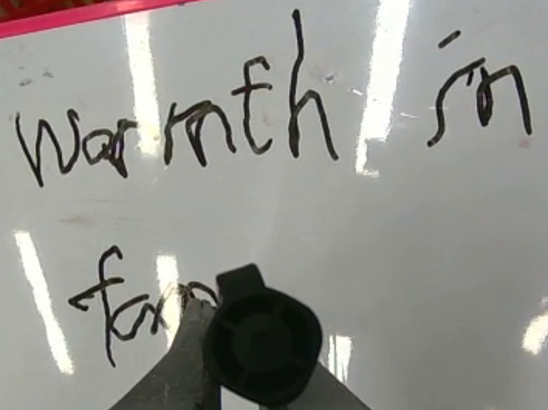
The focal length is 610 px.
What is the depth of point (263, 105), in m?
0.216
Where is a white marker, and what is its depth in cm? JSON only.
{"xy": [263, 345], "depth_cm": 8.1}
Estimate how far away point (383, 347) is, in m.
0.214
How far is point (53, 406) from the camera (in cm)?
25.2
